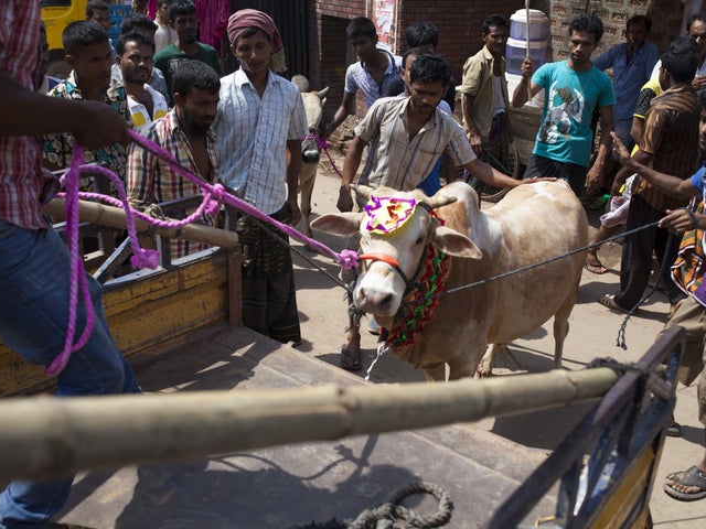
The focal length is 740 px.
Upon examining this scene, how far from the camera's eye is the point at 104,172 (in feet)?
9.64

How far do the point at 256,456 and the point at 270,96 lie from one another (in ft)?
8.65

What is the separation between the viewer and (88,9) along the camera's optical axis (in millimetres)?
7772

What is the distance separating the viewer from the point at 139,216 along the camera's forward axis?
303cm

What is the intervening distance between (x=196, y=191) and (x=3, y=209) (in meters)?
2.21

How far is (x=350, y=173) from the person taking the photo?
17.2 ft

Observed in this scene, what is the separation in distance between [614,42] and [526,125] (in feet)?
5.58

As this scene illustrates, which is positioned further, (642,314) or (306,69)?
(306,69)

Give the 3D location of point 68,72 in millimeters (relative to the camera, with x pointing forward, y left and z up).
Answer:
(10328, 3980, 2697)

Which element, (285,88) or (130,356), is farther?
(285,88)

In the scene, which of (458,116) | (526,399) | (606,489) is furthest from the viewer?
(458,116)

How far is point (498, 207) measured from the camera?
4867 millimetres

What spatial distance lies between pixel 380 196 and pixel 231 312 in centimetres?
104

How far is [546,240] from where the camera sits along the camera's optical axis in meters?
4.66

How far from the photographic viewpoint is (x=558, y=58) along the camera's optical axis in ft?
32.0

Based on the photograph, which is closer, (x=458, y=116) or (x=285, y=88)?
(x=285, y=88)

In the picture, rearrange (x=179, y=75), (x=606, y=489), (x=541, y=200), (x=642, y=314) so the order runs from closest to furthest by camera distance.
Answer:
(x=606, y=489), (x=179, y=75), (x=541, y=200), (x=642, y=314)

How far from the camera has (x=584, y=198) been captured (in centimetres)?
878

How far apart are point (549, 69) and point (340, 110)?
198 cm

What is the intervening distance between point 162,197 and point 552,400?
3.11 metres

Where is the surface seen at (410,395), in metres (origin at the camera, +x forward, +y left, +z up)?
(1.29, -0.10, -0.23)

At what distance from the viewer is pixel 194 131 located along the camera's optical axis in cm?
432

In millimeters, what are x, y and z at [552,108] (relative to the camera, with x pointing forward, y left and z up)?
(6851, -1836, 1439)
